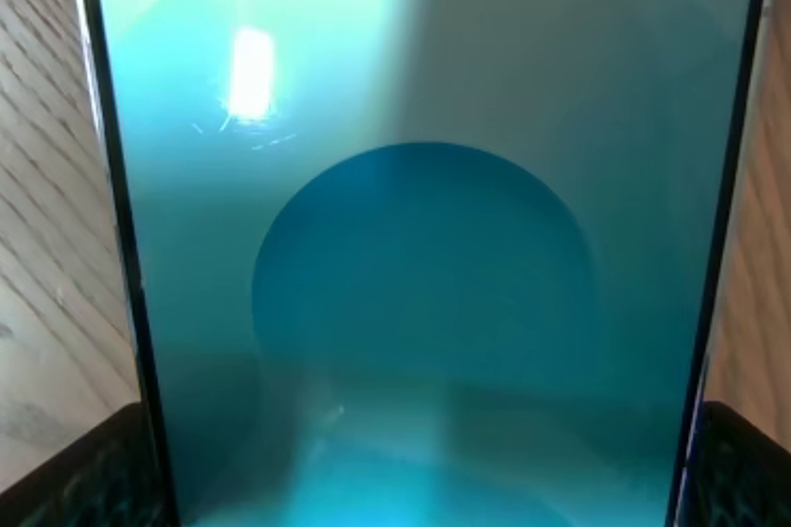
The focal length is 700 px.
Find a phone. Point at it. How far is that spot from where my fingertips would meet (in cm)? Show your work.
Where the fingertips would meet: at (403, 448), depth ≈ 9.5 cm
Phone: at (421, 67), depth ≈ 7.4 cm
Ahead = object depth - fingertip depth = 7.4 - 9.5 = -2.1 cm
Right of the fingertips ≈ 0.2 cm
Down from the fingertips ≈ -4.8 cm
Straight-line distance = √(ahead² + right² + down²) = √((-2.1)² + 0.2² + (-4.8)²) = 5.2 cm
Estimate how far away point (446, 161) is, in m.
0.077
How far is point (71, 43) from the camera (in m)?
0.184
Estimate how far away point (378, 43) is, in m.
0.073
